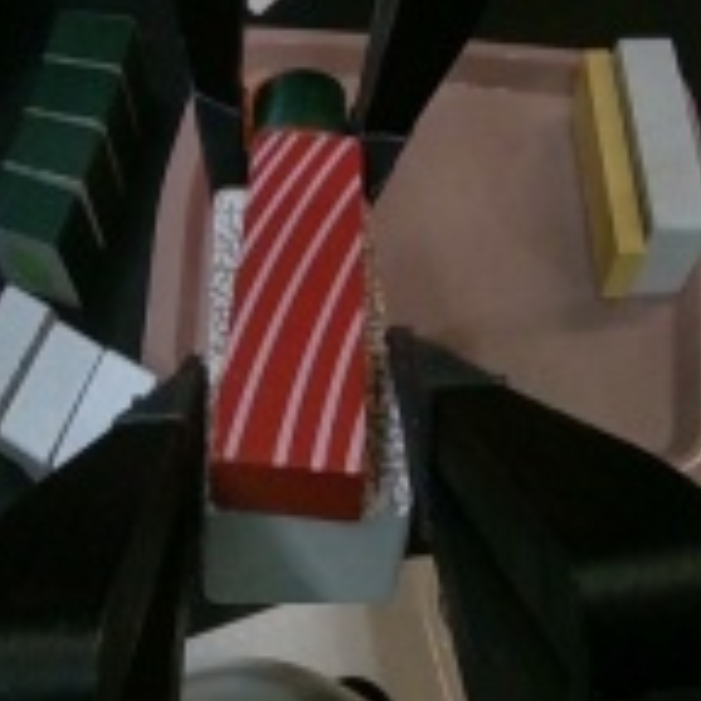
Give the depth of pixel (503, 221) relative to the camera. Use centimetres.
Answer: 32.7cm.
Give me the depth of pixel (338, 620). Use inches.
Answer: 9.4in.
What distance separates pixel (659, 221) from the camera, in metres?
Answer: 0.279m.
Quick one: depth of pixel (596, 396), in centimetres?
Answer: 29.9cm.
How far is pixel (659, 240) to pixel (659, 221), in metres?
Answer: 0.006m.
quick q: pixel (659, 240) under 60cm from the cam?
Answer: Yep.
